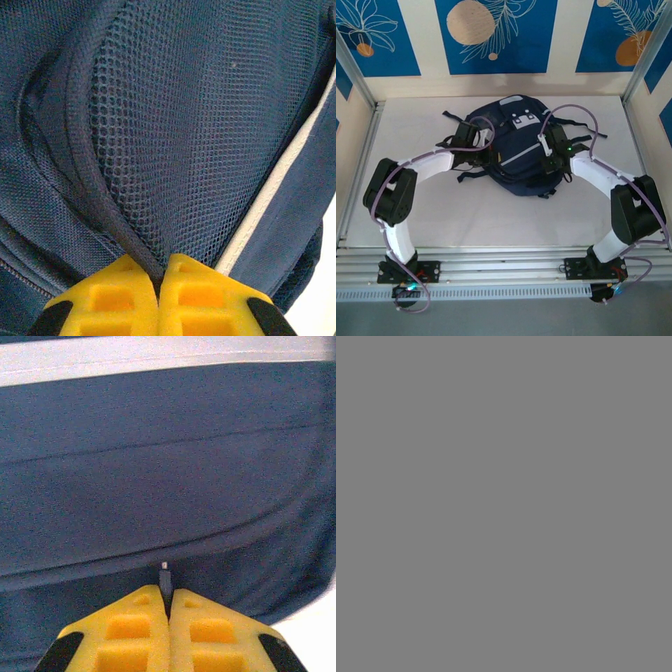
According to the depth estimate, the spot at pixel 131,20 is 73 millimetres from the camera.
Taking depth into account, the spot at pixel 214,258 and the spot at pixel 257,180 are 39 millimetres apart.
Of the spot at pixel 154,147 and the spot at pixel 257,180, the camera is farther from the spot at pixel 257,180.
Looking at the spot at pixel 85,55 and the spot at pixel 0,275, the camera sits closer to the spot at pixel 85,55.
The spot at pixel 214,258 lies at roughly 107 millimetres from the camera.
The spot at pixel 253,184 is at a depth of 120 millimetres.
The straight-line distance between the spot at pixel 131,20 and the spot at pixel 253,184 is 81 millimetres.
